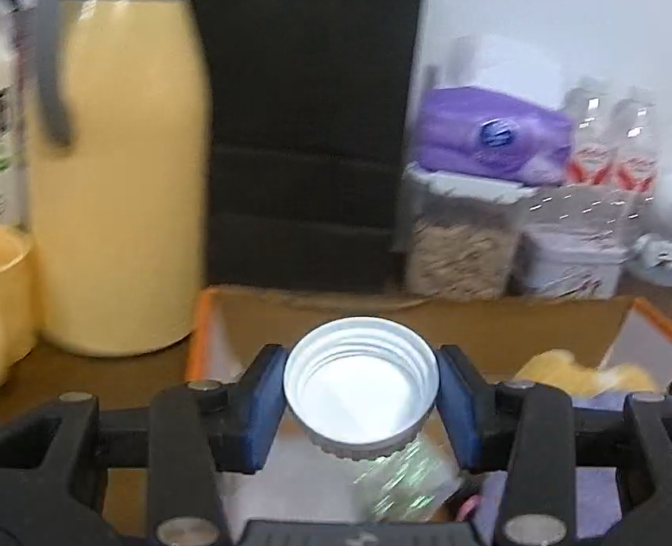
So which is further, the spot at x=40, y=226 or the spot at x=61, y=475? -> The spot at x=40, y=226.
Between the spot at x=61, y=475 and the spot at x=608, y=381, how far is it? -> 0.346 meters.
Camera-to-spot at x=608, y=381 range? -> 0.345 meters.
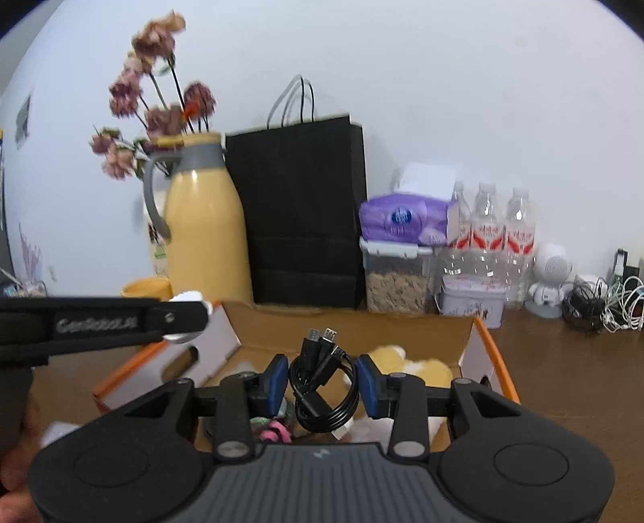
So which is further, the spot at x=64, y=281 or the spot at x=264, y=67? -> The spot at x=64, y=281.
Between the spot at x=463, y=357 and the spot at x=347, y=75, how far is it? -> 0.540 meters.
Camera-to-spot at x=463, y=357 range? -> 0.318 meters.
